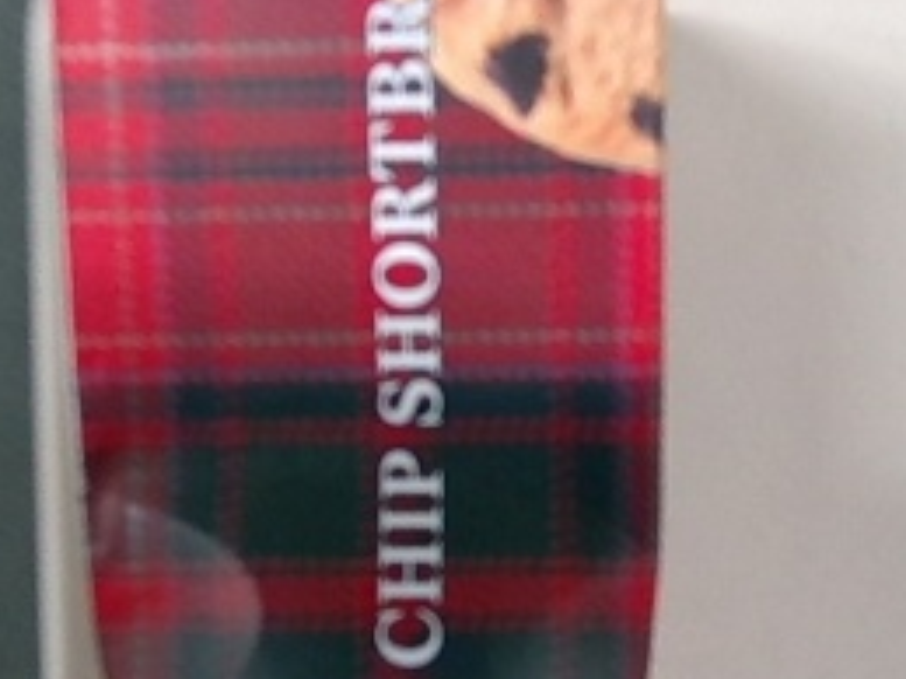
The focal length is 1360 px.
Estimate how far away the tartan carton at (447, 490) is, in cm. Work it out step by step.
Physical span ≈ 3.5 cm
Edges: (89, 490), (659, 490)
Span in pixels = 659 − 89 = 570 px
Depth = focal length × physical span ÷ span in pixels = 1360 × 3.5 ÷ 570 = 8.4 cm
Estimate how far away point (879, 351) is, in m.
0.189
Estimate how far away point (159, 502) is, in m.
0.083
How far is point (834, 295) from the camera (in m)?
0.187
